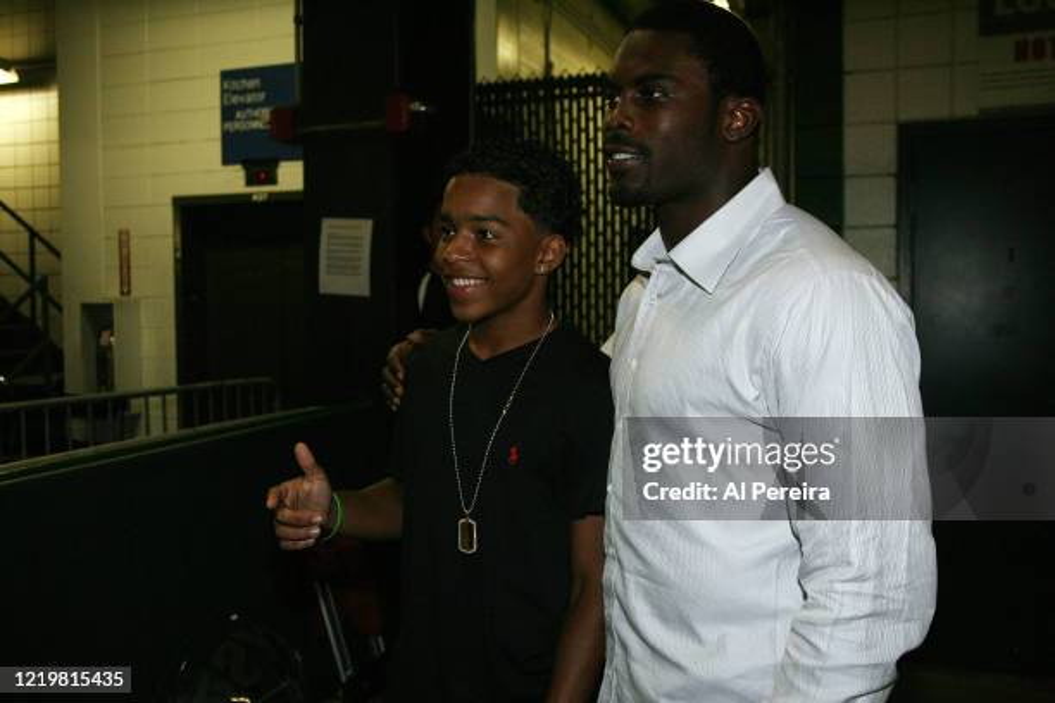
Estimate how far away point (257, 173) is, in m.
6.633
